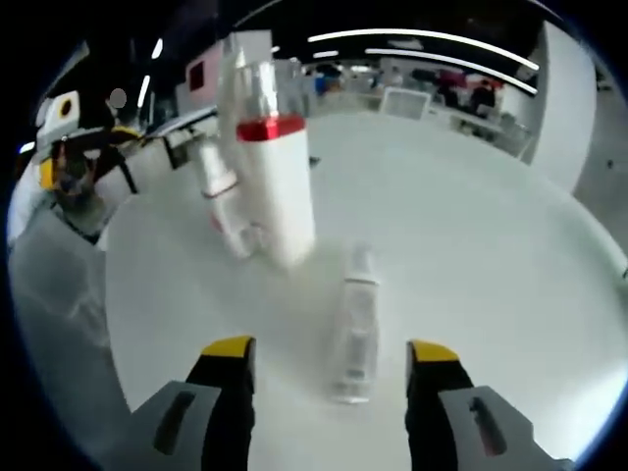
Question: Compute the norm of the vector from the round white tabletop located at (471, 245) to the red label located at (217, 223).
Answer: about 0.267 metres

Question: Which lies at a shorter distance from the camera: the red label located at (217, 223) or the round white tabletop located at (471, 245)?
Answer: the red label

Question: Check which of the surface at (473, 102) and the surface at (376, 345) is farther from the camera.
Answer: the surface at (473, 102)

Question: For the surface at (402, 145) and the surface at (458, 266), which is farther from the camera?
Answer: the surface at (402, 145)

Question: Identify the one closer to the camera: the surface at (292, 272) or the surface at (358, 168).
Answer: the surface at (292, 272)

